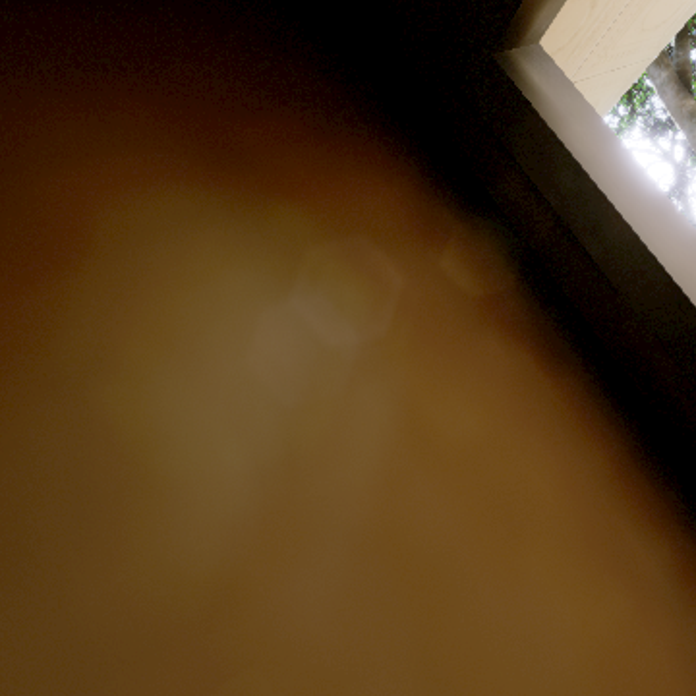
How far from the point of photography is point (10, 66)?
3.83ft

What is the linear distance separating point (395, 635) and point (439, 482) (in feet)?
0.77

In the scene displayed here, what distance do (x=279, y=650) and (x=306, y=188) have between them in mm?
795

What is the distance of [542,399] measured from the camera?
3.90 feet

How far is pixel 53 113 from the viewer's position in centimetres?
115

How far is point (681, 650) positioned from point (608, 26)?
9.91 feet

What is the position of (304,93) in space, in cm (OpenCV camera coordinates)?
(-9, -57, 133)

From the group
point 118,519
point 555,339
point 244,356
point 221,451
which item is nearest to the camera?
point 118,519

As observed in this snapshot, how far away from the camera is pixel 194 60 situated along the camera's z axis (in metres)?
1.29

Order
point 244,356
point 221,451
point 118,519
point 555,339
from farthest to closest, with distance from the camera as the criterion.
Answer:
point 555,339 > point 244,356 > point 221,451 > point 118,519

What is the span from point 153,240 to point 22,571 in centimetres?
52

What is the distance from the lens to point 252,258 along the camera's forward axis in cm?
115

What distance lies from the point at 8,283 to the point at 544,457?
0.94m

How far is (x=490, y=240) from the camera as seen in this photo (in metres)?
1.31

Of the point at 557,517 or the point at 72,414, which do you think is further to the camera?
the point at 557,517

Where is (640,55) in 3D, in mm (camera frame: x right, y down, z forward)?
(1883, -1885, 3582)

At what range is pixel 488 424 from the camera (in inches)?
44.9

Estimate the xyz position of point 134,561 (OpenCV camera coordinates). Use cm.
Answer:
(-28, 28, 93)

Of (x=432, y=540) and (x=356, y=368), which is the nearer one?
(x=432, y=540)

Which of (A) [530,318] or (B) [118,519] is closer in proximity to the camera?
(B) [118,519]

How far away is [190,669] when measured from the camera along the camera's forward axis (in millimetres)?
897

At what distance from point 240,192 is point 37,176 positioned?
1.09 ft

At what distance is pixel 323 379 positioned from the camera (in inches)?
43.0
